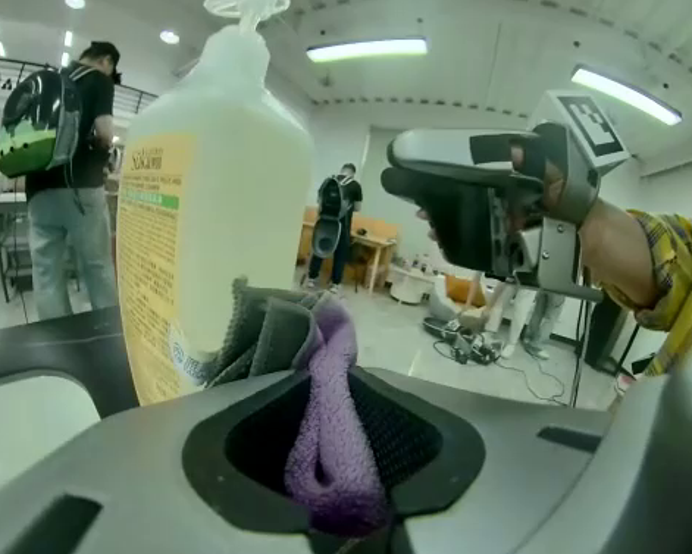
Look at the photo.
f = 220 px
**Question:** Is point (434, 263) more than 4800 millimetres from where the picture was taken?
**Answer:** no

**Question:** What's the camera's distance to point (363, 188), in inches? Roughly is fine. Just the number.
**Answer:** 153

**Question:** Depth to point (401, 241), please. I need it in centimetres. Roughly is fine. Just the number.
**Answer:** 383

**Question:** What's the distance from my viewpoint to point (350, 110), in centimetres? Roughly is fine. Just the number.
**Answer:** 346

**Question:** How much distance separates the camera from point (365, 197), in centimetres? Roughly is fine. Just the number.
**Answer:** 392

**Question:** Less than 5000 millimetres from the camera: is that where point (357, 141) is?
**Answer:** yes

